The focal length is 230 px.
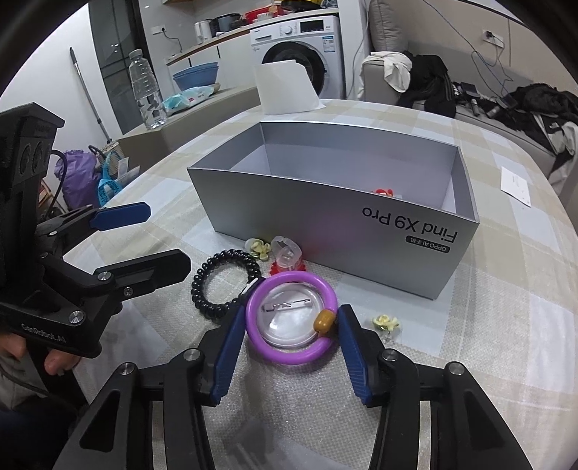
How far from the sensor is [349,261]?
136 mm

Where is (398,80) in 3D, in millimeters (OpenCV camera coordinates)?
(500, -723, 815)

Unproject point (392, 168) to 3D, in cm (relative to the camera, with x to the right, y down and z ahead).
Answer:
(8.7, -5.7, 17.6)

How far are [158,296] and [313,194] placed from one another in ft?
0.445

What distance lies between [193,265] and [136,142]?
0.547 meters

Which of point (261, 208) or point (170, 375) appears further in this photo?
point (261, 208)

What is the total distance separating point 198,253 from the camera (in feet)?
0.593

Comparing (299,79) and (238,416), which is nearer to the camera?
(238,416)

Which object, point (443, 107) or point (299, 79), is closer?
point (299, 79)

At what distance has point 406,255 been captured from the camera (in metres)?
0.110

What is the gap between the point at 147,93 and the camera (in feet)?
1.288

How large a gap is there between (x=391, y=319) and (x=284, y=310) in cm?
6.3

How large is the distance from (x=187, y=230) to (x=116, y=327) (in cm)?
11.1

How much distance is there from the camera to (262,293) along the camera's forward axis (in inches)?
4.91

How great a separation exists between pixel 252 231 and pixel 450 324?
149 millimetres

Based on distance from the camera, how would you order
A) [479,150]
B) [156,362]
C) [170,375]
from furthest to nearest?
[479,150] > [156,362] > [170,375]

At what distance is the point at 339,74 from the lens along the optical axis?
1127 mm

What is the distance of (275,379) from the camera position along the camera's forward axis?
104mm

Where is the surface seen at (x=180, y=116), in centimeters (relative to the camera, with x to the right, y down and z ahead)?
(-25.7, -28.3, 45.6)

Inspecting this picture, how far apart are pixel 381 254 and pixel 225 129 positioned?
1.394 feet

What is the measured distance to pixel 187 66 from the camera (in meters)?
1.593

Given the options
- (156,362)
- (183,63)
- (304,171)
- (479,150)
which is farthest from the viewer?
(183,63)

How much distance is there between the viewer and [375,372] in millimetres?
66
